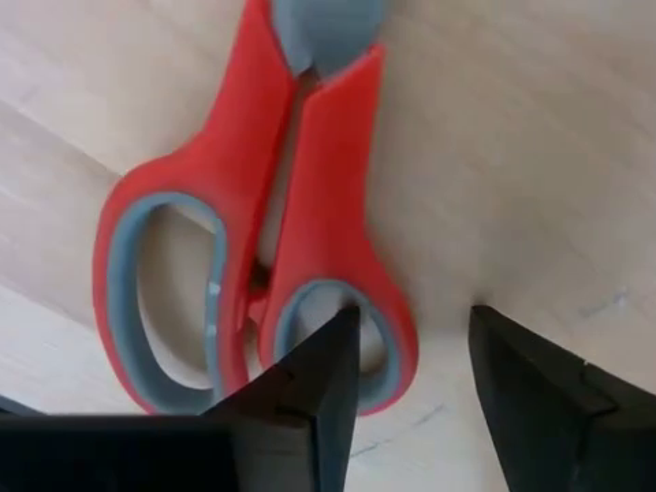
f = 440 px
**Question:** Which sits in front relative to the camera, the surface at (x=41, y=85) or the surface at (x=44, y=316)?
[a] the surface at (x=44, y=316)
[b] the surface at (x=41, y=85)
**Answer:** [b]

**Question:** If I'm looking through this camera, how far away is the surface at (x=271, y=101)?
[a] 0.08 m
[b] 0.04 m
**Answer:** [a]

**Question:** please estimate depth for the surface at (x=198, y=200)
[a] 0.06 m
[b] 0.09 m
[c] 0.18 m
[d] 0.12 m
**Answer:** [b]

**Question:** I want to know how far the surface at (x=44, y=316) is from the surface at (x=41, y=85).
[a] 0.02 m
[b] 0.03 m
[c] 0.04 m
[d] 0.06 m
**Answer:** [d]

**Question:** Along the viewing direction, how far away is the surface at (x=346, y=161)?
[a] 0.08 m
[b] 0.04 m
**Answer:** [a]

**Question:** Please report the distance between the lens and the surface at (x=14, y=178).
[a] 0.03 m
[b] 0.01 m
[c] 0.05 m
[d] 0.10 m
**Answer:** [d]

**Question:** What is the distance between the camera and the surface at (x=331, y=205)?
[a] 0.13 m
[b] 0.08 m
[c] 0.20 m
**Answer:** [b]

